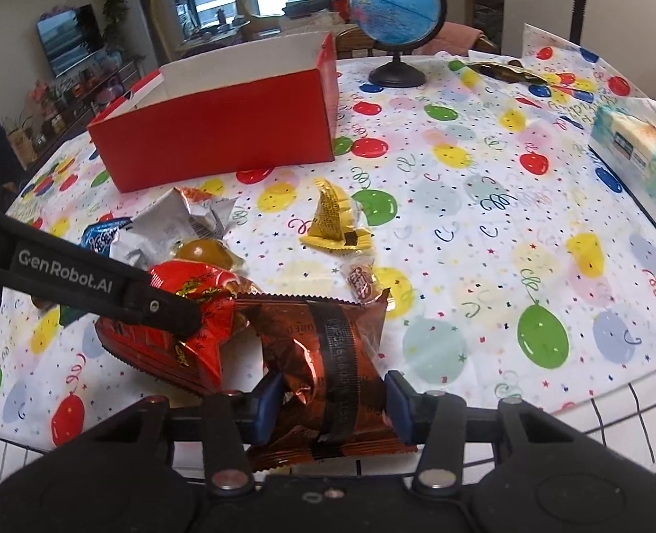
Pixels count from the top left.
Prompt: Camera distance of the spot at (569, 324), in meters? Reply in plain English.
Response: In this image, the depth of the spot at (569, 324) is roughly 0.20 meters.

Prompt: I want to know how far the spot at (503, 246) is from the camera. I need it in meters. Reply in plain English.
Response: The depth at the spot at (503, 246) is 0.26 meters.

Prompt: Pick the nearer of the spot at (58, 423) and the spot at (93, 96). Reply in plain English.
Response: For the spot at (58, 423) versus the spot at (93, 96), closer to the camera is the spot at (58, 423).

